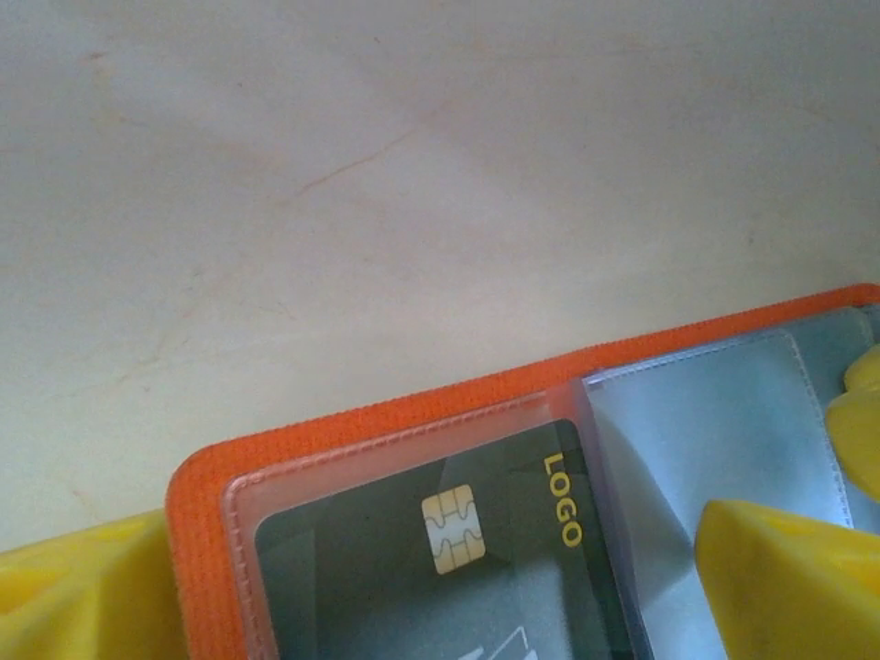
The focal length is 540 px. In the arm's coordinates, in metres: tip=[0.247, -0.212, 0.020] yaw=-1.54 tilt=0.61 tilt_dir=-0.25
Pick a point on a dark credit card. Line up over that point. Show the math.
Dark credit card: at (359, 578)
Where the gripper would land: (449, 530)
Gap right in the picture ~ -0.016 m
Gap up in the picture ~ -0.004 m
Picture right, in the arm's axes = (cos(yaw), sin(yaw)) = (cos(-1.54), sin(-1.54)) = (0.031, -1.000)
Picture up, in the arm's axes = (-sin(yaw), cos(yaw)) = (1.000, 0.031)
Move = gap right * picture right + gap up * picture up = -0.016 * (0.031, -1.000) + (-0.004) * (1.000, 0.031) = (-0.004, 0.016) m
Goal = tip + move = (0.247, -0.212) + (-0.004, 0.016) = (0.243, -0.196) m
Length of the move = sqrt((-0.004)**2 + 0.016**2) = 0.016 m
Already lined up (within 0.02 m)? 0.016 < 0.02, so yes
